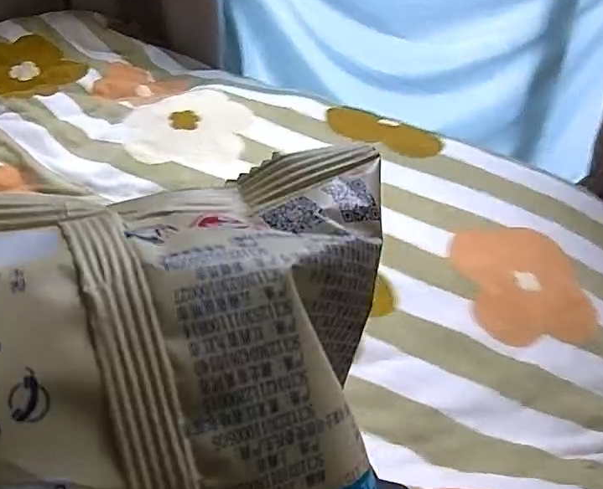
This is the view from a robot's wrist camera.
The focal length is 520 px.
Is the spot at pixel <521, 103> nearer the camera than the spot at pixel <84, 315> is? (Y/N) N
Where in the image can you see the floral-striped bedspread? <511, 270>
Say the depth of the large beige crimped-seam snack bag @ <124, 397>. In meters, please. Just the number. 0.060
